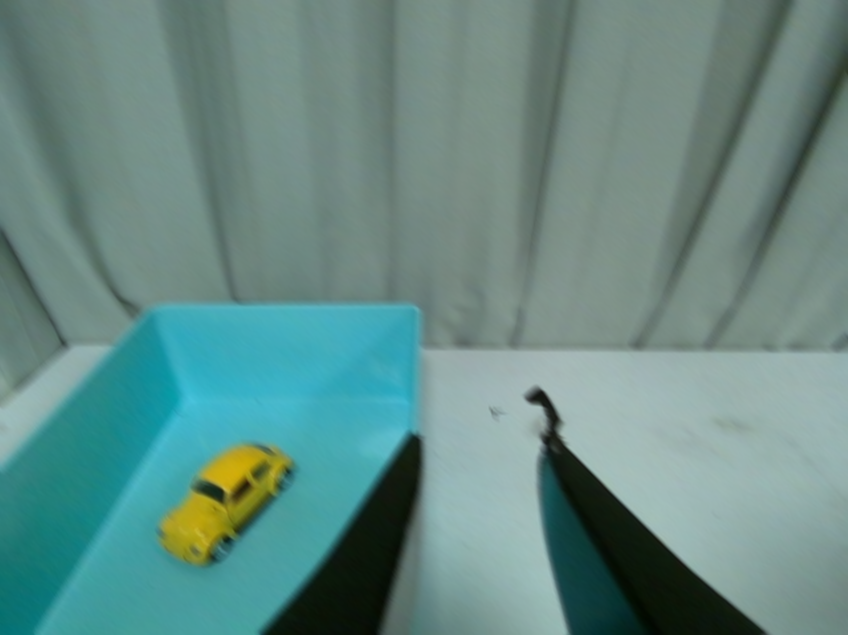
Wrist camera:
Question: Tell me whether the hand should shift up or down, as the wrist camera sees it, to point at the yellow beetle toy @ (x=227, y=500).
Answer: Shift down, then it points at the yellow beetle toy @ (x=227, y=500).

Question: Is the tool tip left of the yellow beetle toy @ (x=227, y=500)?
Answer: no

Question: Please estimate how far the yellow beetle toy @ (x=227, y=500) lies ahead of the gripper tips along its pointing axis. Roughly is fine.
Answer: Approximately 172 mm.

